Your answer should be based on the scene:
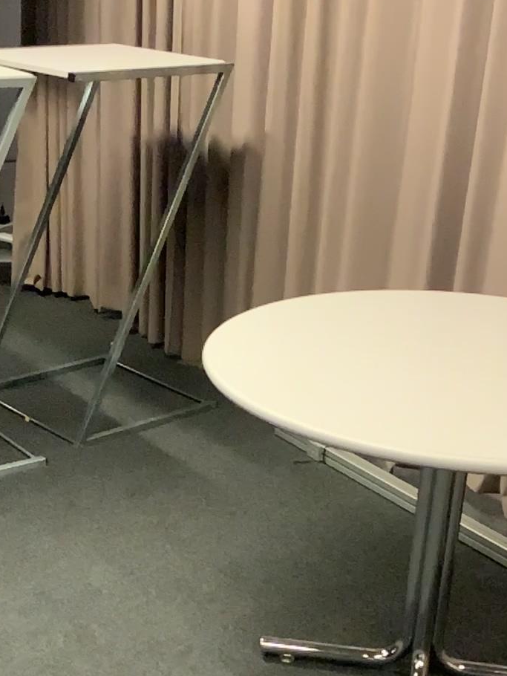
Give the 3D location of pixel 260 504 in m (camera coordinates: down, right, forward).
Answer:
(0.47, 0.02, 3.30)

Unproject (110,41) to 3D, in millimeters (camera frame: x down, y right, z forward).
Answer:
(-1099, -538, 4542)

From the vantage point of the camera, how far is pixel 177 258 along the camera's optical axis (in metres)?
4.34

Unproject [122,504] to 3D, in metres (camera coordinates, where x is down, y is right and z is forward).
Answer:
(0.46, -0.37, 3.24)

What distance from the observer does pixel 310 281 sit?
373 centimetres

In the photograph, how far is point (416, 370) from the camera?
7.37ft

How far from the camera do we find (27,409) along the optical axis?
3.85 m

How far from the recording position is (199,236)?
422 cm

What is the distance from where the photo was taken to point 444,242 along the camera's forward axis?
3293mm

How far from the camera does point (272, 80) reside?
12.3 ft

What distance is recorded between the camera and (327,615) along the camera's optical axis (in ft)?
8.99

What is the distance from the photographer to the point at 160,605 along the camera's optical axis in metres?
2.75
